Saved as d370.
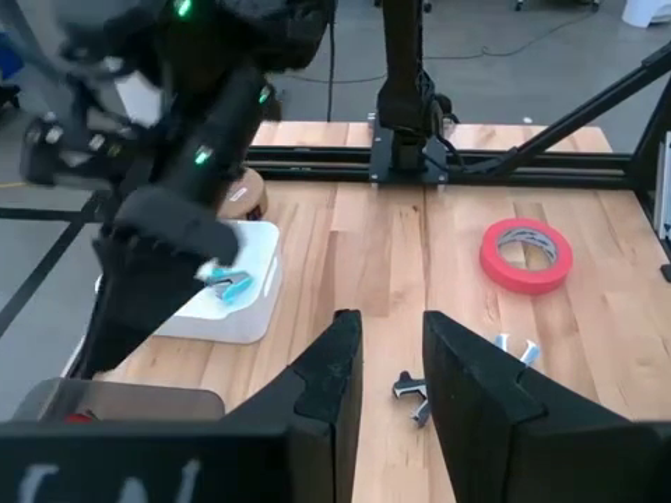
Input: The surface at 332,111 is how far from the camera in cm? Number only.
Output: 257.9
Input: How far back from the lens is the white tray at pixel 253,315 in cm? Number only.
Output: 52.0
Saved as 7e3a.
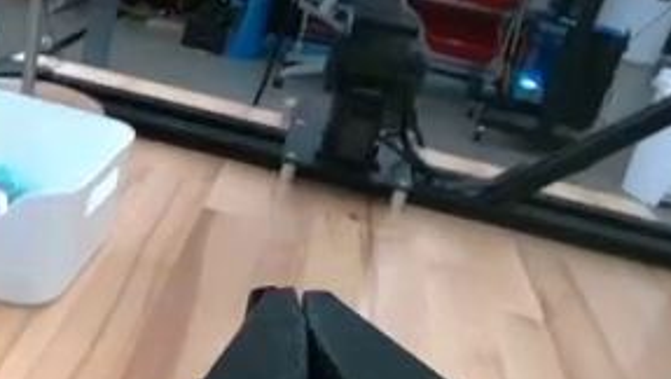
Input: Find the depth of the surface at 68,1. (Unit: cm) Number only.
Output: 318.9
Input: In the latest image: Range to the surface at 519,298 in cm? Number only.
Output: 62.1
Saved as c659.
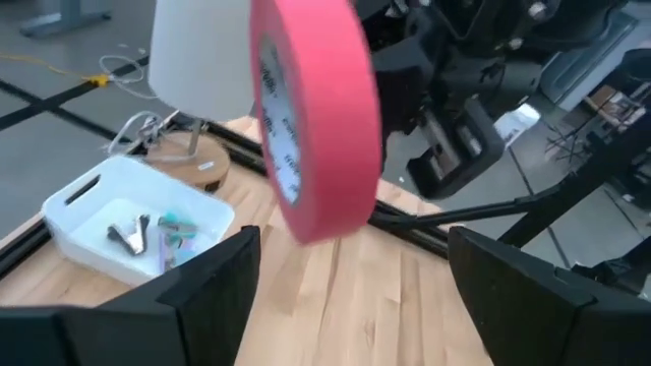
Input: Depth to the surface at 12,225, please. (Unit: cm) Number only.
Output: 120.8
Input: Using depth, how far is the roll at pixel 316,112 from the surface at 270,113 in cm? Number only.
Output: 7.5
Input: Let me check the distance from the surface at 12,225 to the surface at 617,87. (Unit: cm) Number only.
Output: 642.6
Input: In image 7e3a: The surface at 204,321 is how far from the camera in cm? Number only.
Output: 47.2
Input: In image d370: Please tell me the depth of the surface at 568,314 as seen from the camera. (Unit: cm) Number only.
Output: 55.2
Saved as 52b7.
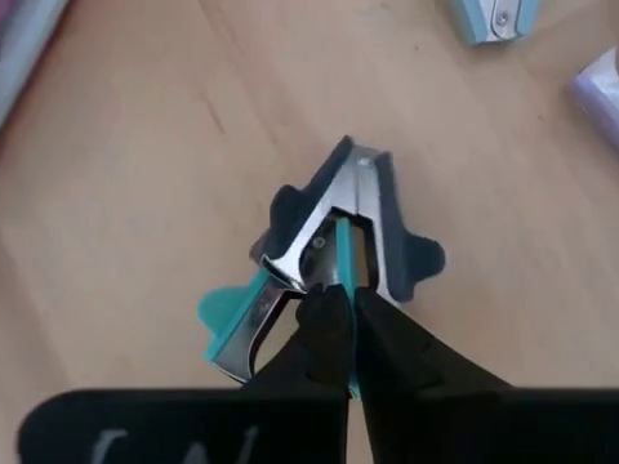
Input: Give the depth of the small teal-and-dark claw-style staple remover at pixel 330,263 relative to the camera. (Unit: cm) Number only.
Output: 12.0
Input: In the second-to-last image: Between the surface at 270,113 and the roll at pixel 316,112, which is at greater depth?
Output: surface at 270,113
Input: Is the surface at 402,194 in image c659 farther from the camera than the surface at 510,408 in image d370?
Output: Yes
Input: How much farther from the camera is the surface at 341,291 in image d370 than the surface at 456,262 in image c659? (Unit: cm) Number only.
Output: 50.0
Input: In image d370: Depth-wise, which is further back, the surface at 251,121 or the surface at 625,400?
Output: surface at 625,400
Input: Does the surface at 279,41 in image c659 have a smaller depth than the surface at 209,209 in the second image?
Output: Yes
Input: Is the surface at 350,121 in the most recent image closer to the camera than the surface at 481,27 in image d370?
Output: Yes
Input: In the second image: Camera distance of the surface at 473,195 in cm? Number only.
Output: 74.5
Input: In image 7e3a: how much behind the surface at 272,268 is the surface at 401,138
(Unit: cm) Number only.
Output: 20.3
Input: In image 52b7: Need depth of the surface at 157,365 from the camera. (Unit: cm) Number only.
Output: 15.6
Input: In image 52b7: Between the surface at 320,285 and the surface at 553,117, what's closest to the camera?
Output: surface at 320,285
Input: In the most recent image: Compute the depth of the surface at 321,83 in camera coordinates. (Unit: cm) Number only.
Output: 15.4
